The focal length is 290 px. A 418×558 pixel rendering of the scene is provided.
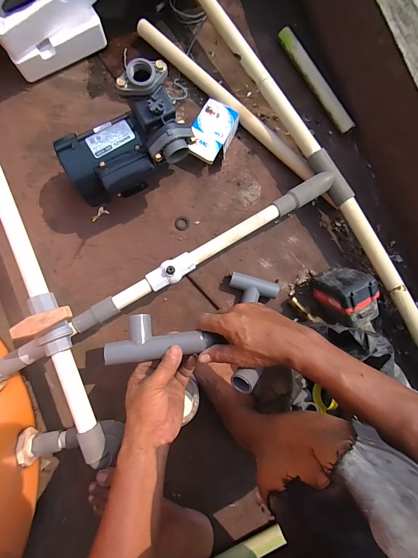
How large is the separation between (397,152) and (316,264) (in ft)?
0.888

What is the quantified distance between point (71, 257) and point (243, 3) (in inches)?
28.58

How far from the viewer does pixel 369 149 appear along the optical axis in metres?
0.650

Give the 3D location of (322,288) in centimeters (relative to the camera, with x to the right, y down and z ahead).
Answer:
(22.6, 2.0, 57.7)

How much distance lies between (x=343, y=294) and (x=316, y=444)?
0.323 meters

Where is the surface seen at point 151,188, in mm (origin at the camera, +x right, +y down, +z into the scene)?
(-130, -204, 656)

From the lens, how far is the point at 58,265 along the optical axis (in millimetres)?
621

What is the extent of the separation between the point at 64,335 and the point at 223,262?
34.4 cm

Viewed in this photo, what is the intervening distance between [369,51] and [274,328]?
587mm

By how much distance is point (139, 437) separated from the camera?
36.7 centimetres

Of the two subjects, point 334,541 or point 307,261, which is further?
point 307,261

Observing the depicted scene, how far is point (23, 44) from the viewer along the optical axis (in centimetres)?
57.1

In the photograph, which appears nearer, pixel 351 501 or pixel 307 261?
pixel 351 501

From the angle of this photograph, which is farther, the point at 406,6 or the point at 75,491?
the point at 75,491

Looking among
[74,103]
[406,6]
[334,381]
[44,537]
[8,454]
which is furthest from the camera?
[74,103]

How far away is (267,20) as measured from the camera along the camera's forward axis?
0.721 m

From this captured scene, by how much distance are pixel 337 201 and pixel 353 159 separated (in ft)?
0.568

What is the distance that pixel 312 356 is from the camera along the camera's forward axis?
13.87 inches

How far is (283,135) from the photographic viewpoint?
2.169 feet

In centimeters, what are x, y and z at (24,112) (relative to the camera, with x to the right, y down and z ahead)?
(-40.5, -36.6, 64.0)

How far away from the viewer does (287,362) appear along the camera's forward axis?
0.365 meters

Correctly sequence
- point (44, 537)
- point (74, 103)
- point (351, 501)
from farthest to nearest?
point (74, 103)
point (44, 537)
point (351, 501)

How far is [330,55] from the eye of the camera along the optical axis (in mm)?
666
